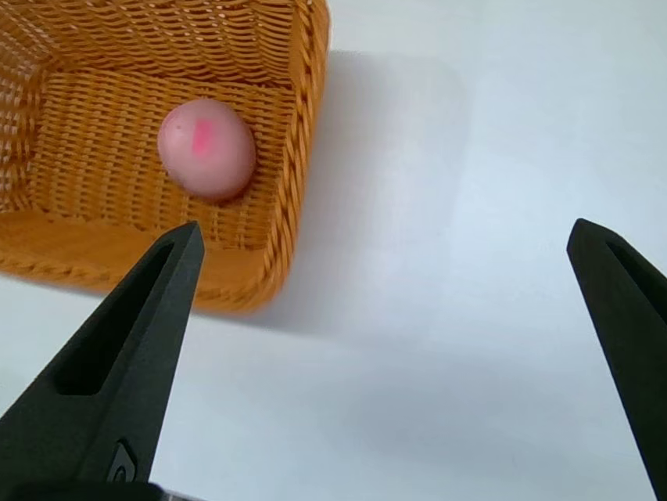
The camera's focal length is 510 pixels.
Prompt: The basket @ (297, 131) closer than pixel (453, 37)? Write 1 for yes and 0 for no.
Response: 1

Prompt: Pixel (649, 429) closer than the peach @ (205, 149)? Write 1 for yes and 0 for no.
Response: 1

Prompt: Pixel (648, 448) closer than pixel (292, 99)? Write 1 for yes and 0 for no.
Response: 1

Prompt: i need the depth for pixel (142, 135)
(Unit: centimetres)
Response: 39.8 centimetres.

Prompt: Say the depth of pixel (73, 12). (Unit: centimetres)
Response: 35.9 centimetres.

